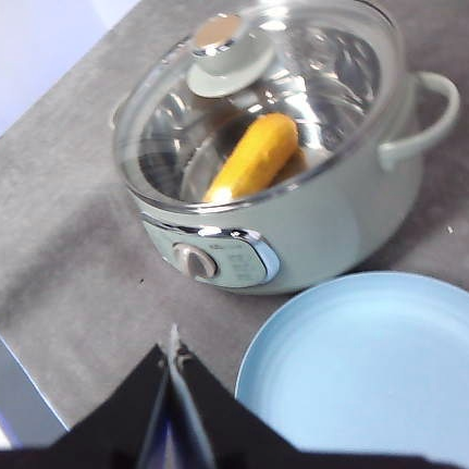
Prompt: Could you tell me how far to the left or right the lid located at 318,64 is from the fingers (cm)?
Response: 13.5 centimeters right

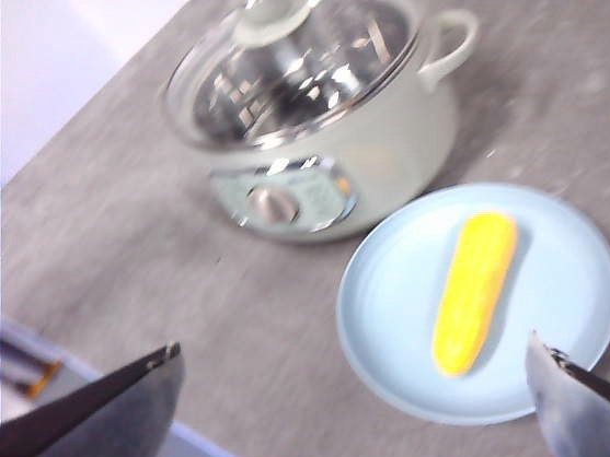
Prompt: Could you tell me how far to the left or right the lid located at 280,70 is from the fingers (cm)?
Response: 7.9 centimeters left

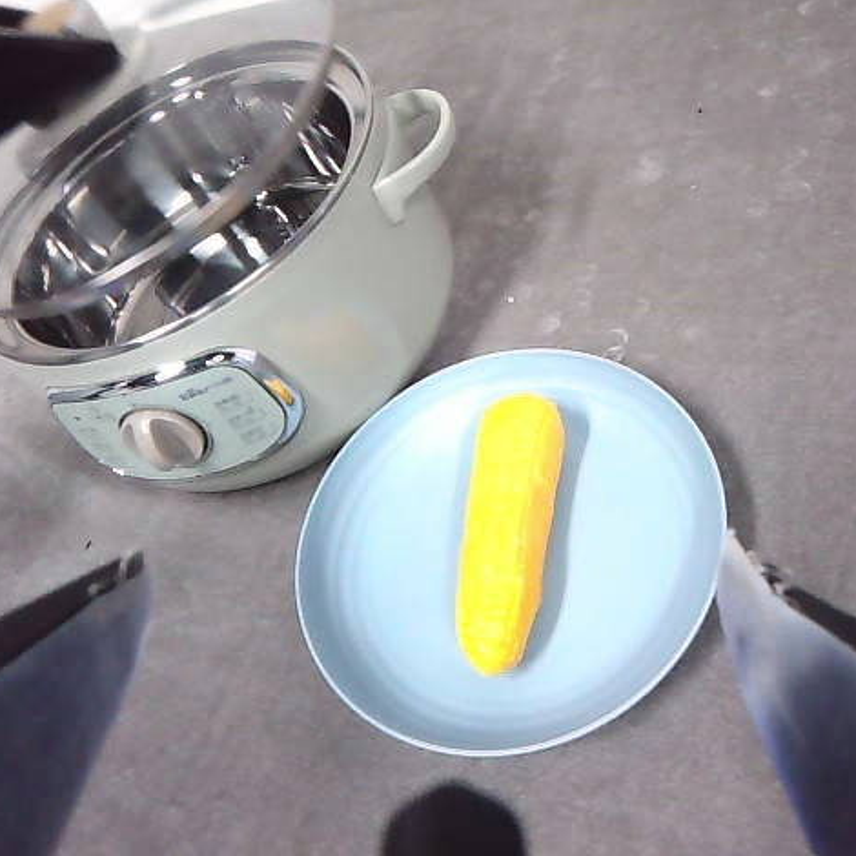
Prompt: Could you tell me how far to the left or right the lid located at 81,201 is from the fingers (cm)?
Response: 21.3 centimeters left

